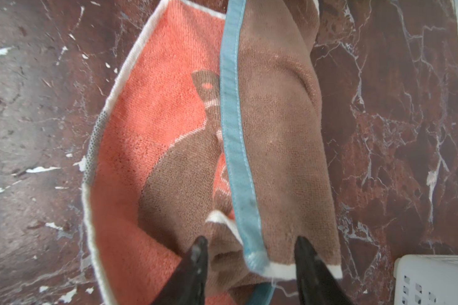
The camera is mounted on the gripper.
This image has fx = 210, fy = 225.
If you pull the white perforated basket at <440, 282> toward the centre of the photo, on which side of it are you, left or right?
=> left
Is the horizontal gap from the white perforated basket at <440, 282> to the left edge bigger than half the image width?
=> yes
